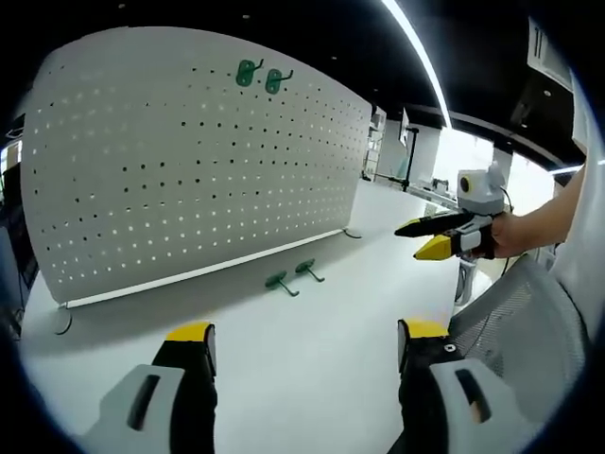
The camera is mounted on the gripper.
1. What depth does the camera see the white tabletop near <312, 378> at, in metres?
0.172
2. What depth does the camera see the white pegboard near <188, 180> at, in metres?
0.229
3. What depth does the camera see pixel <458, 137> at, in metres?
3.669
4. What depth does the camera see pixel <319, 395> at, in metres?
0.153
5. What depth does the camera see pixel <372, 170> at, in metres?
4.314
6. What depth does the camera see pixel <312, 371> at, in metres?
0.181
